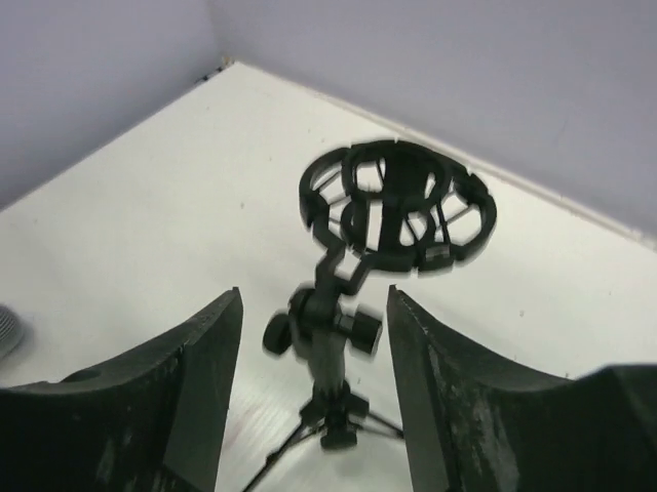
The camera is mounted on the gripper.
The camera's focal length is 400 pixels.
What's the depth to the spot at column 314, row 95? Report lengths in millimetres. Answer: 553mm
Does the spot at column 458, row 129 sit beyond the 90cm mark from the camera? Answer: No
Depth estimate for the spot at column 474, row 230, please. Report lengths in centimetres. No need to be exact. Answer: 41cm
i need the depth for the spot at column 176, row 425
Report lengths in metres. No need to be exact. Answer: 0.09m
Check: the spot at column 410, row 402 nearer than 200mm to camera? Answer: Yes
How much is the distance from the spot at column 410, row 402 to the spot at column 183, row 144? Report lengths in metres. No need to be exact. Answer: 0.48m
